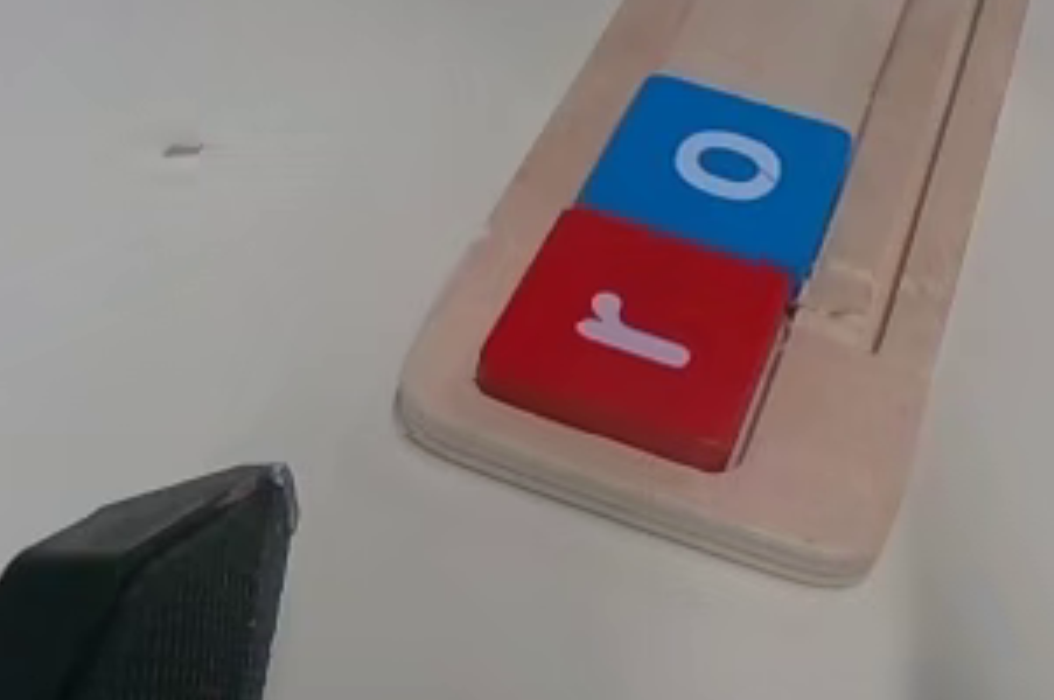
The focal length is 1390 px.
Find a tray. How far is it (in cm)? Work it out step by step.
Pixel: (877, 239)
Endpoints: (558, 111), (965, 241)
Apparent size = sqrt((965 - 558)**2 + (241 - 111)**2) = 427 px
True size ~ 5.7 cm
Distance from the camera = focal length * true size / apparent size = 1390 * 5.7 / 427 = 18.6 cm
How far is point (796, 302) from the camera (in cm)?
16.7
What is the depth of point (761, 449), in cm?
15.3
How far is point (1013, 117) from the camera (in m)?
0.21
